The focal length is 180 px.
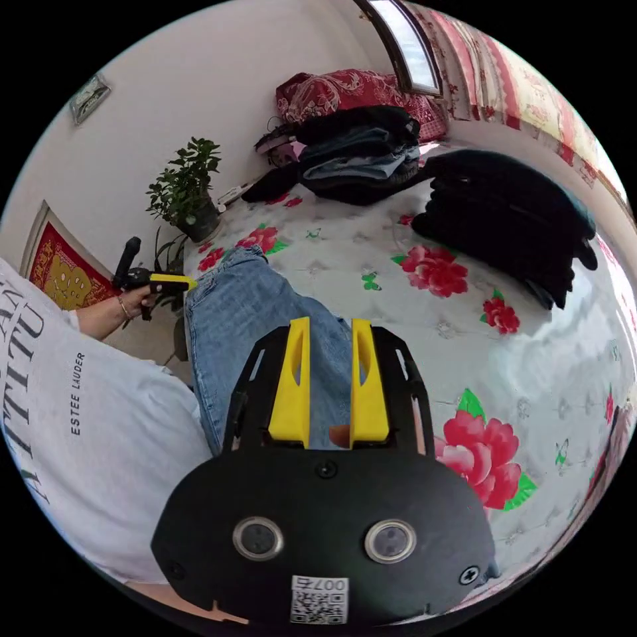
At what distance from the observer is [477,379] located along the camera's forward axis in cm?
23.9

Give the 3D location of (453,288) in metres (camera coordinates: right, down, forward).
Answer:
(0.290, -0.077, 0.334)

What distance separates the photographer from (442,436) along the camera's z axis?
0.709ft

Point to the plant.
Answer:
(185,193)

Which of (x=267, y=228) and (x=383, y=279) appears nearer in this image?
(x=383, y=279)

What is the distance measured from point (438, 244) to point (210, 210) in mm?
998

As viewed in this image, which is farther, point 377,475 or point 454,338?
point 454,338

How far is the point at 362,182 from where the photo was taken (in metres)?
0.484

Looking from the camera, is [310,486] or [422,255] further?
[422,255]

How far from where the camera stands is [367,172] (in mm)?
436

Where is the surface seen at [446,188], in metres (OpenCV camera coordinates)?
(0.285, -0.302, 0.290)

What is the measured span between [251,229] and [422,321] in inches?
28.88

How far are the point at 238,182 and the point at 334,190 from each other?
918 millimetres

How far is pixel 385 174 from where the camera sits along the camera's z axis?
413 mm

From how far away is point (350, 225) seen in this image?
531 mm

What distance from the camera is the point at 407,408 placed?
64 mm

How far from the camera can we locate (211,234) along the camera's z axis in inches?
31.89

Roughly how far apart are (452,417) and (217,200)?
61.14 inches
